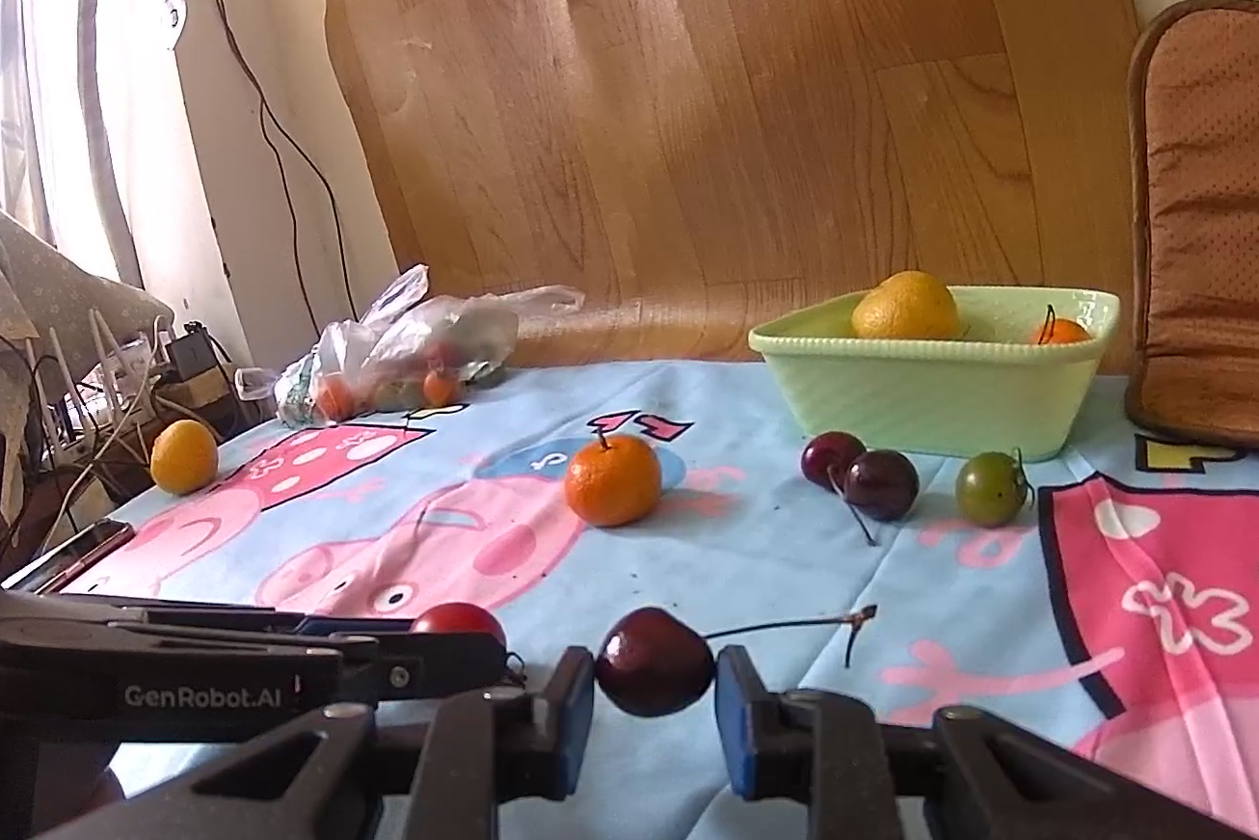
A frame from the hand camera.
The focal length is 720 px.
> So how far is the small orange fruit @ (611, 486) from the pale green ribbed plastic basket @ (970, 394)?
roughly 153 mm
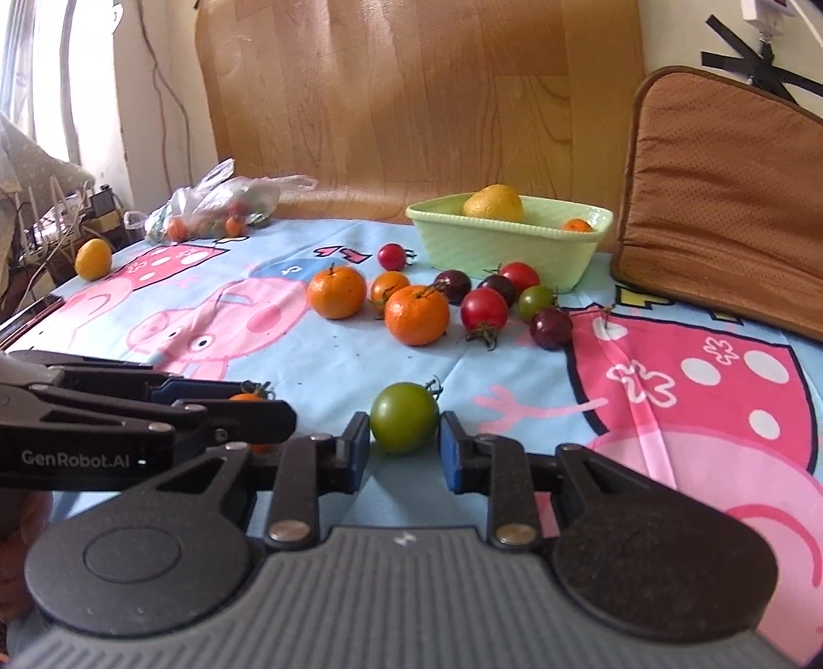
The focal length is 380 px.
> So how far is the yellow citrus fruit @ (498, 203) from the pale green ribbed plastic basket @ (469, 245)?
roughly 95 mm
